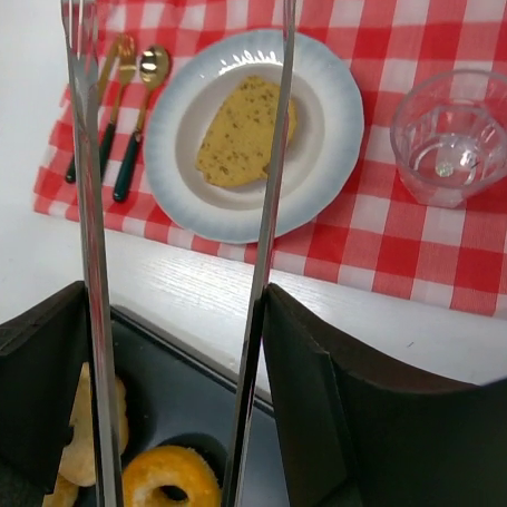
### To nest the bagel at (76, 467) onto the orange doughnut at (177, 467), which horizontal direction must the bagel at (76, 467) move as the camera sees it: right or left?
right

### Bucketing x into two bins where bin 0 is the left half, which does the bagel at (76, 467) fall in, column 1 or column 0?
column 0

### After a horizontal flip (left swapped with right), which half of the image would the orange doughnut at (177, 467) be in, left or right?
right

